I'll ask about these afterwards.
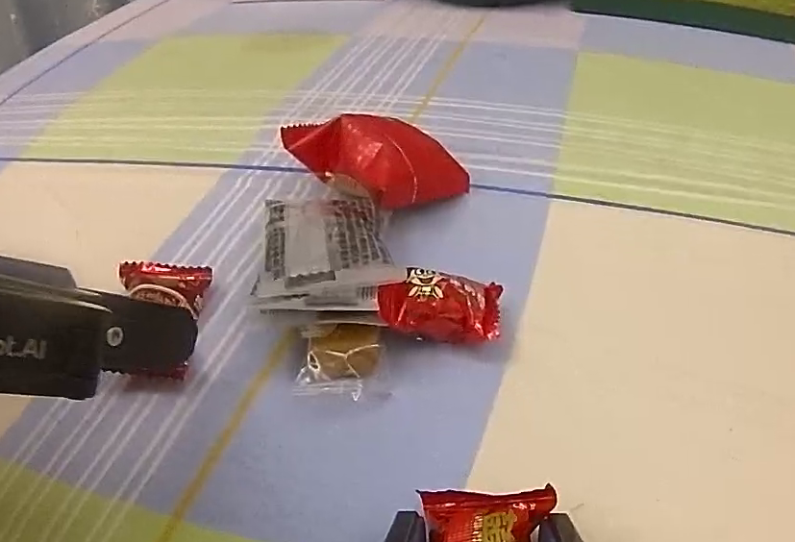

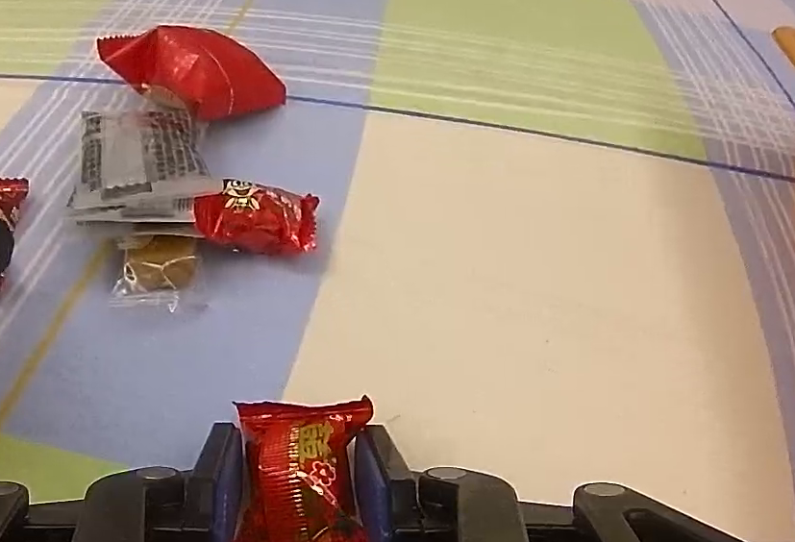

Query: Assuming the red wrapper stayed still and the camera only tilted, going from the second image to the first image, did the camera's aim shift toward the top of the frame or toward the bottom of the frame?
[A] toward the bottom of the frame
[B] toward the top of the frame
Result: [B] toward the top of the frame
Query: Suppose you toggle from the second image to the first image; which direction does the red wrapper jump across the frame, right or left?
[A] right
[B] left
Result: [A] right
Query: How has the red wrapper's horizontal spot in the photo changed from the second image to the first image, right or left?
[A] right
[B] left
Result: [A] right
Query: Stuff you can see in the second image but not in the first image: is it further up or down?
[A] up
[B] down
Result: [B] down
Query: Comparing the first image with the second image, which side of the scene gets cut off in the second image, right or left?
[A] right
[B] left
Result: [B] left
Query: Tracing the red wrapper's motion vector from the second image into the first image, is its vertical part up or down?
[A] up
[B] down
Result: [B] down
